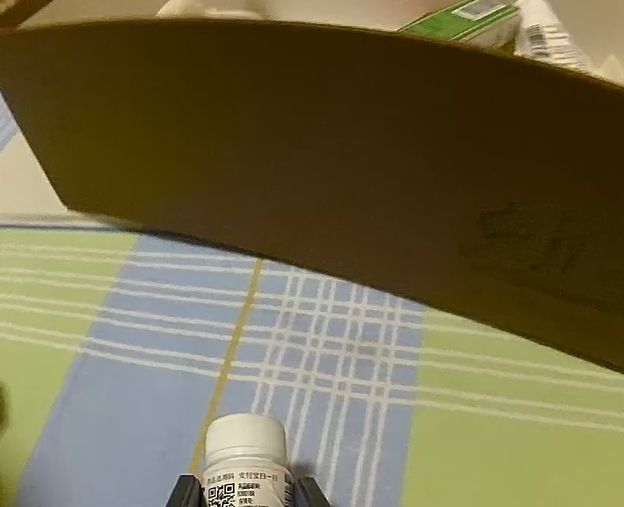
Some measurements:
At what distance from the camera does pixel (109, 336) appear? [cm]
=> 22.9 cm
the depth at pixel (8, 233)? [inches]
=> 11.2 in
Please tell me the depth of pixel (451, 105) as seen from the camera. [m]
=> 0.149 m
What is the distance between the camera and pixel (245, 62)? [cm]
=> 16.6 cm
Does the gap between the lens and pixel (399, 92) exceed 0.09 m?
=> yes
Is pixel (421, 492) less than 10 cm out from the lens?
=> no
